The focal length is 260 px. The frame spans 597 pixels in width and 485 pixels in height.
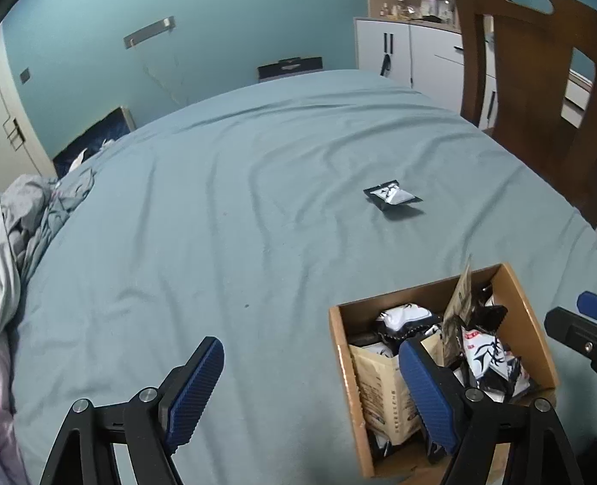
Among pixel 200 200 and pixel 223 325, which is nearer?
pixel 223 325

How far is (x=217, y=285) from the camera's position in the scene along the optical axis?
0.978ft

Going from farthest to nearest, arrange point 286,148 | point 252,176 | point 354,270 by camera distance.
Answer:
point 286,148, point 252,176, point 354,270

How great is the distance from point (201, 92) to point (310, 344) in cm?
177.9

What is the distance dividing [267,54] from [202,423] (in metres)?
1.88

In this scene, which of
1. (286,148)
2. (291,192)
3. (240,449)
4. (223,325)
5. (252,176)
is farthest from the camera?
(286,148)

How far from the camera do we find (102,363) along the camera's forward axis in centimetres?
23.8

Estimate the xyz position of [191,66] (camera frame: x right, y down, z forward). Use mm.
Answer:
(-696, -1145, 1326)

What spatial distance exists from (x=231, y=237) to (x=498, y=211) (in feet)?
1.29

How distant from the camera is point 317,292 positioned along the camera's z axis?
0.915 feet

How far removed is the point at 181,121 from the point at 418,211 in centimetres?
73.2

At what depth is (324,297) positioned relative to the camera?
27.4cm

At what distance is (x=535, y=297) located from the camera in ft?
0.73

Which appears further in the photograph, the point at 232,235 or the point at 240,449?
the point at 232,235

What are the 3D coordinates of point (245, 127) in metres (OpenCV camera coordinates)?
(-0.125, -0.271, 0.571)

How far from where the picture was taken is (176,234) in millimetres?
363

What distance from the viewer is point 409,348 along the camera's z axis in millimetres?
96

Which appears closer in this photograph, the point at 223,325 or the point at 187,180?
the point at 223,325

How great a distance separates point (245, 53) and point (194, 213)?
1559 mm

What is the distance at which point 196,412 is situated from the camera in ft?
0.24

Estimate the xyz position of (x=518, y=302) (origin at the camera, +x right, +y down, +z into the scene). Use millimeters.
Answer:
(192, 47, 168)

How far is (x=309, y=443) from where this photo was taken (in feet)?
0.59

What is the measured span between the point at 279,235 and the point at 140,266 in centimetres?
20.9
